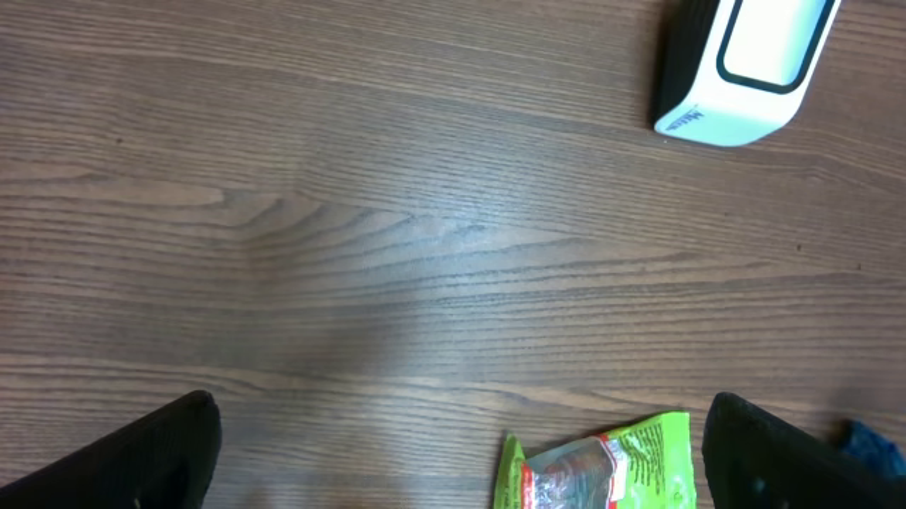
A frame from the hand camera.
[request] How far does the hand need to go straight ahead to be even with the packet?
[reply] 172 millimetres
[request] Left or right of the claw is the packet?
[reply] Right
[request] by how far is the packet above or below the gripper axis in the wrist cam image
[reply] Down 228 millimetres
